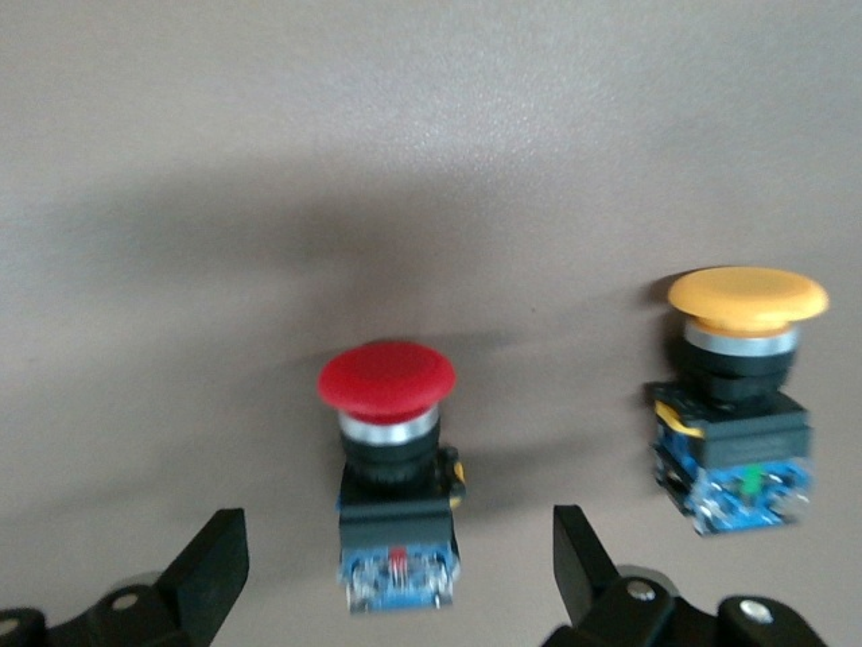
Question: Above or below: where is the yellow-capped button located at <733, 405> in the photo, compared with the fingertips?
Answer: Above

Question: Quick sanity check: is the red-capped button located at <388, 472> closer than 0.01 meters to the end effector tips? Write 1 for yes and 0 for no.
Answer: 0

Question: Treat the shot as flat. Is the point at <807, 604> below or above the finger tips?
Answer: Below

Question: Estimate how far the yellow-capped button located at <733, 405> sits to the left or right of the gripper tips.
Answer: Right: 0.097 meters

